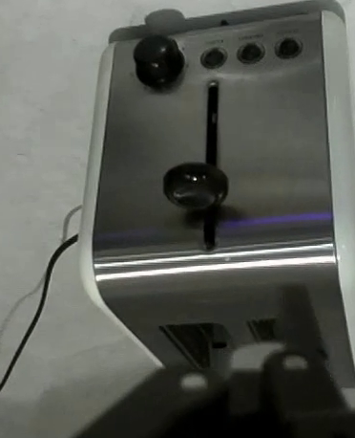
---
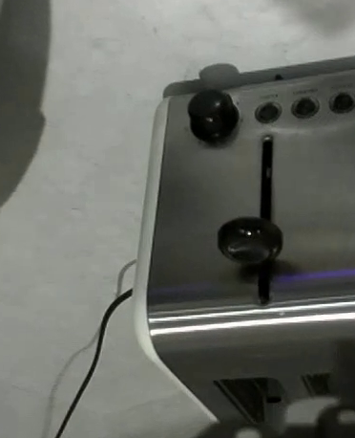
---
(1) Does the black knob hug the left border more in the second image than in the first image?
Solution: no
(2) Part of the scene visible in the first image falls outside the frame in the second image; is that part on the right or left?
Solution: right
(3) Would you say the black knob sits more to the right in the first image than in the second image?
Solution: no
